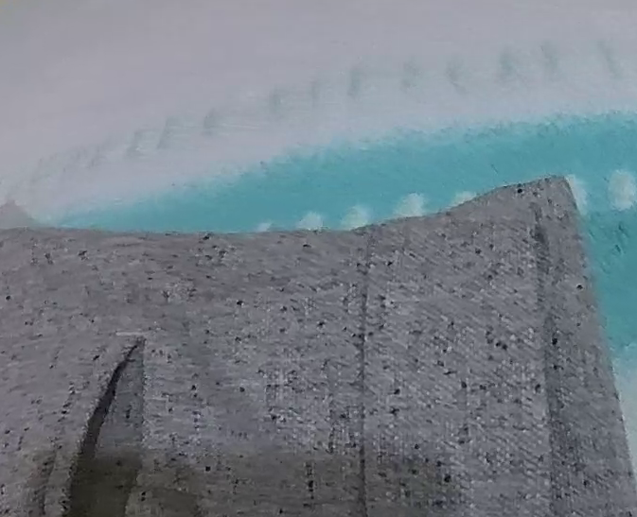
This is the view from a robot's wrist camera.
3D dist the spot at pixel x=306, y=38 to the spot at pixel x=80, y=69 - 14.7 cm
the spot at pixel x=282, y=296 depth estimate - 16.1 cm
more remote of the spot at pixel x=80, y=69 and the spot at pixel x=99, y=463 - the spot at pixel x=80, y=69
the spot at pixel x=34, y=376 observed depth - 17.8 cm
3D distance between the spot at pixel x=618, y=254 and the spot at pixel x=620, y=209 - 1.9 cm
range the spot at pixel x=282, y=296 to the spot at pixel x=99, y=463 - 5.9 cm
the spot at pixel x=620, y=209 z distance from camera - 21.2 cm
farther of the spot at pixel x=618, y=254 and the spot at pixel x=306, y=38 - the spot at pixel x=306, y=38
